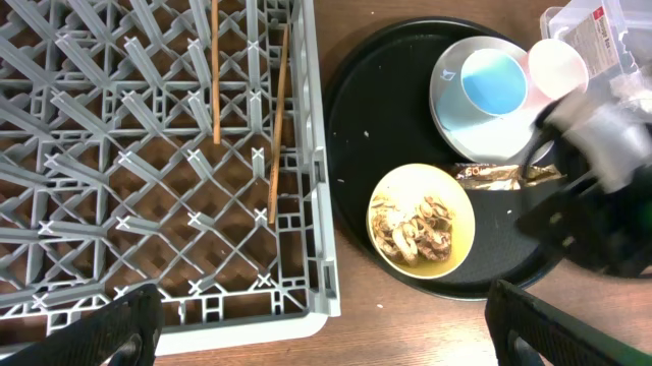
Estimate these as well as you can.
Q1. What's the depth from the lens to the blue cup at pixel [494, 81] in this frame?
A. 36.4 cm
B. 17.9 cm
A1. A.

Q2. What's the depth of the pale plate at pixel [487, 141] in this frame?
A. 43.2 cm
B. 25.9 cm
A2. A.

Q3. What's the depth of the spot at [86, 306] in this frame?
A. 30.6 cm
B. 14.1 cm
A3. A.

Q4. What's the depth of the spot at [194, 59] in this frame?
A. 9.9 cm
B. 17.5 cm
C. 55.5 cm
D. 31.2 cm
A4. D.

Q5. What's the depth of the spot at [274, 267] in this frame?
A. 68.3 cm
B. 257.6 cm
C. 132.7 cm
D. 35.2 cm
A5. D.

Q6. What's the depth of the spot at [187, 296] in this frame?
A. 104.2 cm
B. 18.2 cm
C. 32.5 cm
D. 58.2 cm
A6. C.

